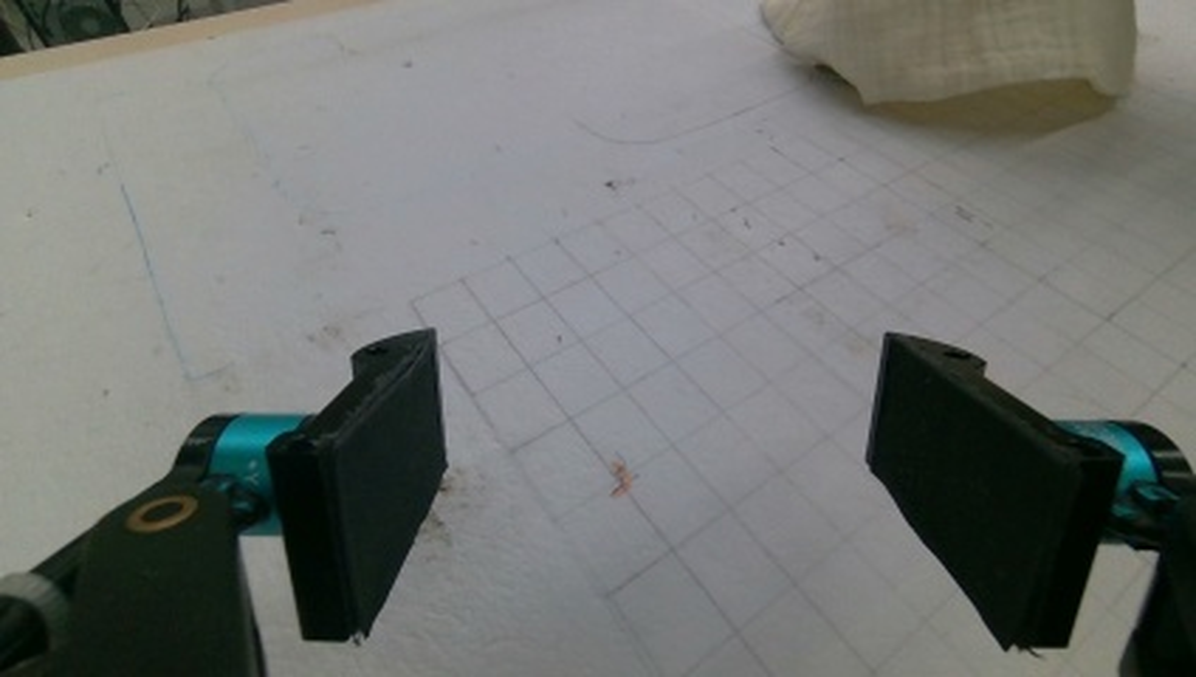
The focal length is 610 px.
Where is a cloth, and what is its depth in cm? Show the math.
Location: (974, 49)
Opposite edges: (791, 52), (1135, 52)
Size in the image = 1135 - 791 = 344 px
Physical size ≈ 16.7 cm
Depth = focal length · physical size / size in the image = 610 · 16.7 / 344 = 29.6 cm
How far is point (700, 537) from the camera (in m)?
0.160
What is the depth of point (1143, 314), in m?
0.218
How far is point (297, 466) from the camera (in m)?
0.067
